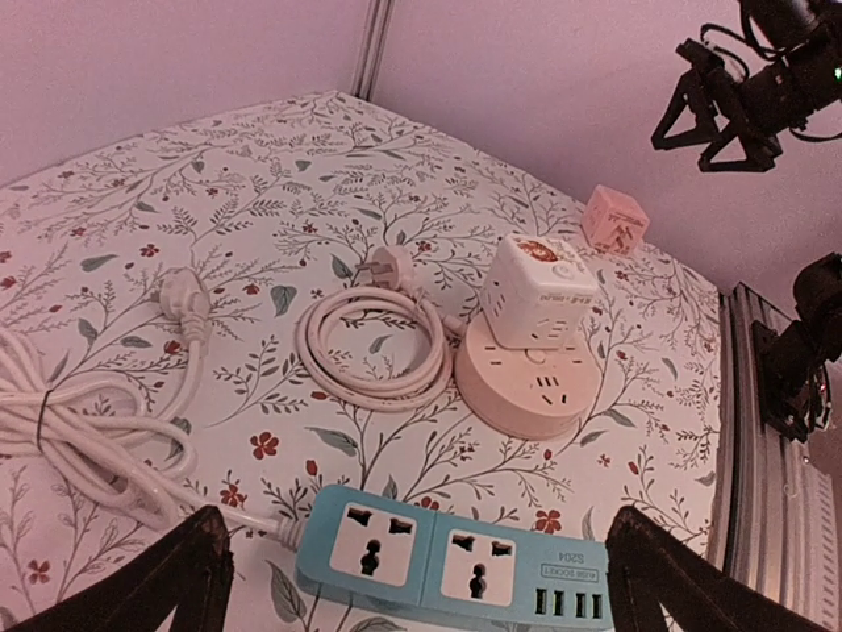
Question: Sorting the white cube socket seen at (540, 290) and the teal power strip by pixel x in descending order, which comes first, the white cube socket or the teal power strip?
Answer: The white cube socket

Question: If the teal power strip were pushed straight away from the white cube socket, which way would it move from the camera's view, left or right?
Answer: Left

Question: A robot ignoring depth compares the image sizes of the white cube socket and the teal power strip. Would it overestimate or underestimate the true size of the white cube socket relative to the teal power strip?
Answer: Underestimate

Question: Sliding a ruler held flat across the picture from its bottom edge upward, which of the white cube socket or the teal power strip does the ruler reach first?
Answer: The teal power strip

